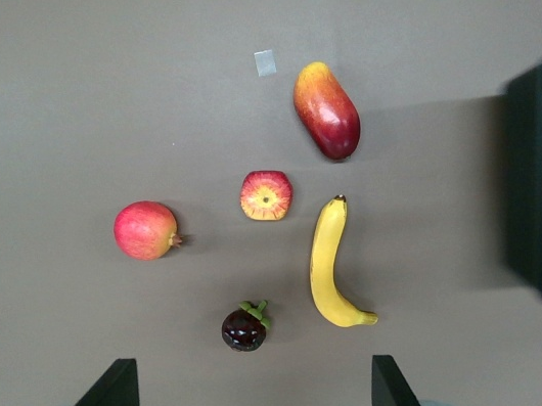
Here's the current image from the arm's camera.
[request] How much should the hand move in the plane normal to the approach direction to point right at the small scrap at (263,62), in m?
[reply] left by 0.015, up by 0.229
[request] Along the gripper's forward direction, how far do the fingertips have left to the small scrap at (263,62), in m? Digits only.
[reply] 0.370
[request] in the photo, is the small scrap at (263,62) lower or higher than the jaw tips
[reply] higher
